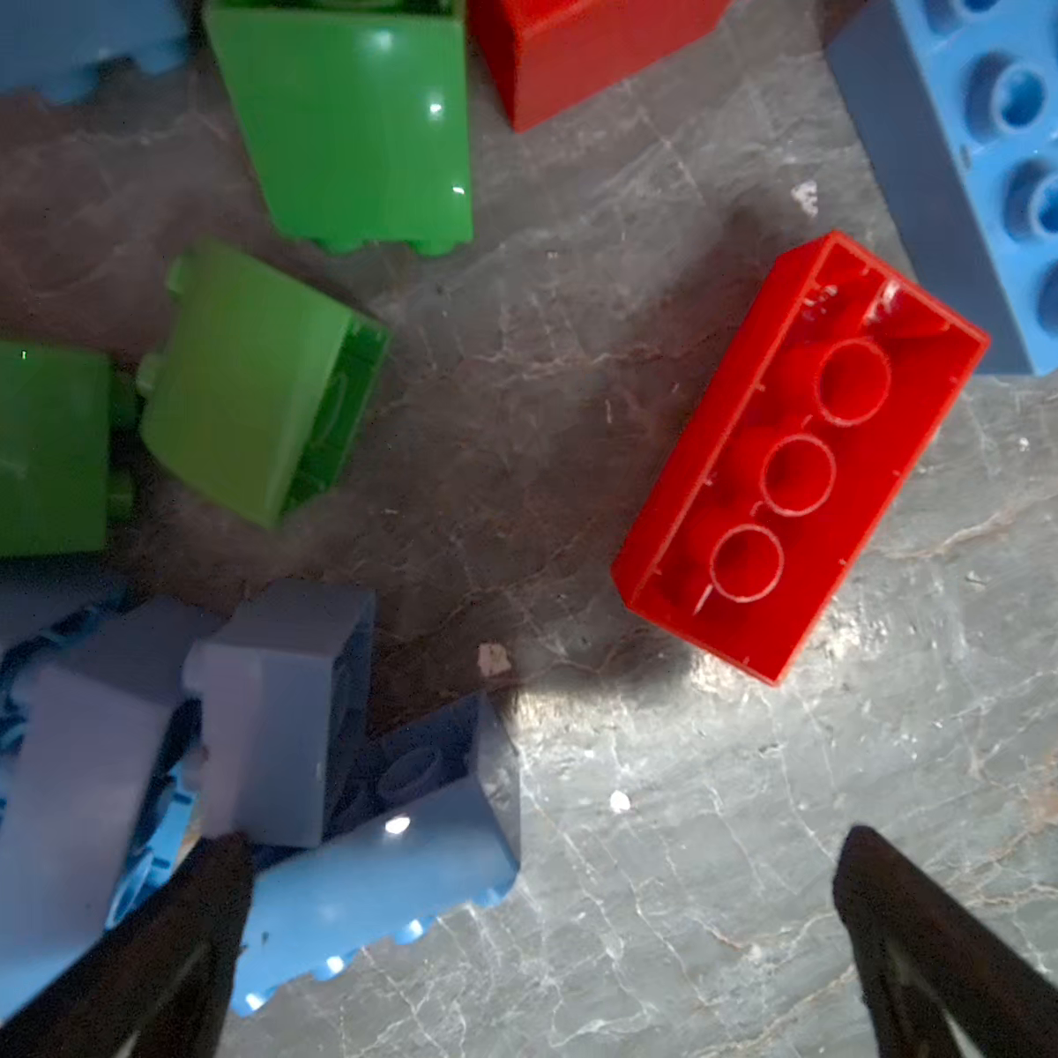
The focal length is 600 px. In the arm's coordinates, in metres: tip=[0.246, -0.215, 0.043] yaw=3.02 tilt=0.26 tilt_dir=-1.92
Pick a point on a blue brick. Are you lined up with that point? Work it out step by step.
Blue brick: at (1023, 141)
Spot straight below the gripper: (528, 734)
Error right in the picture ~ 0.077 m
Error up in the picture ~ 0.104 m
Picture right, in the arm's axes = (cos(yaw), sin(yaw)) = (cos(3.02), sin(3.02)) = (-0.993, 0.121)
Picture up, in the arm's axes = (-sin(yaw), cos(yaw)) = (-0.121, -0.993)
Move = error right * picture right + error up * picture up = 0.077 * (-0.993, 0.121) + 0.104 * (-0.121, -0.993) = (-0.089, -0.094) m
Goal = tip + move = (0.246, -0.215) + (-0.089, -0.094) = (0.157, -0.309) m
Length of the move = sqrt((-0.089)**2 + (-0.094)**2) = 0.129 m
Lined up (within 0.02 m)? 0.129 >= 0.02, so no
